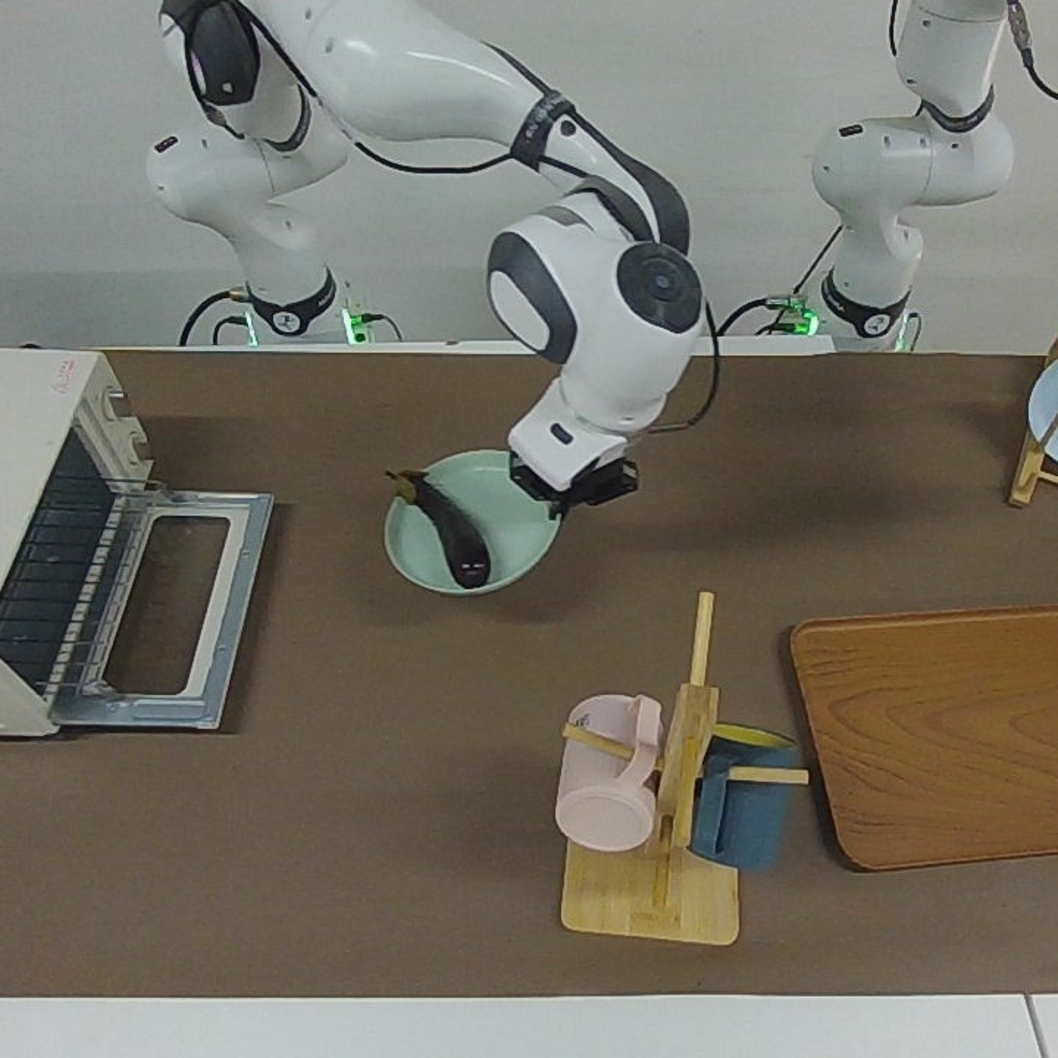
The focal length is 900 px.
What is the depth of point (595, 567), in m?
1.043
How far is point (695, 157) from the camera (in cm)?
169.6
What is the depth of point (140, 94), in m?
1.555
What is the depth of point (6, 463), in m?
0.857
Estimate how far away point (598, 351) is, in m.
0.686
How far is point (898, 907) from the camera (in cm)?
83.3
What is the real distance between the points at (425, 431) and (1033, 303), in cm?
151.4
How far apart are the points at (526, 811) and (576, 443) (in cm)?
37.8
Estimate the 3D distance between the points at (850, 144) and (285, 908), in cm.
105.0
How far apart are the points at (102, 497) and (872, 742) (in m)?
0.893
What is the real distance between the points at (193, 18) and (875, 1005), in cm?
102.7
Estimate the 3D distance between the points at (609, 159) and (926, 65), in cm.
52.7
